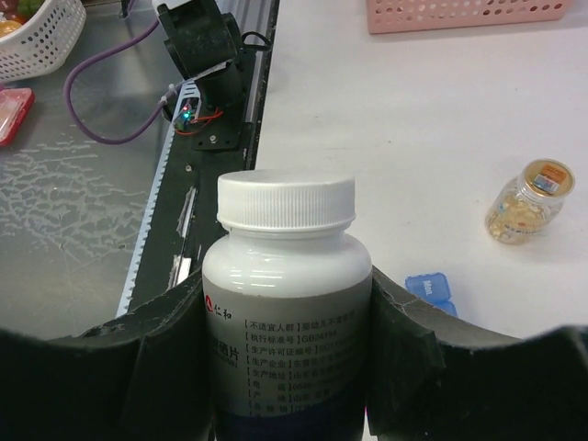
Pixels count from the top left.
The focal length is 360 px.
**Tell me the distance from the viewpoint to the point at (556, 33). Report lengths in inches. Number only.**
19.2

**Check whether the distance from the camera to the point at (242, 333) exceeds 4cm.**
yes

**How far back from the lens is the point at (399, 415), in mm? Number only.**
83

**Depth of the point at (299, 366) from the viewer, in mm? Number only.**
88

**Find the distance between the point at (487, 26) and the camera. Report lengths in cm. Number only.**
51.7

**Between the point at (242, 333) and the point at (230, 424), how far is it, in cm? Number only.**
3.1

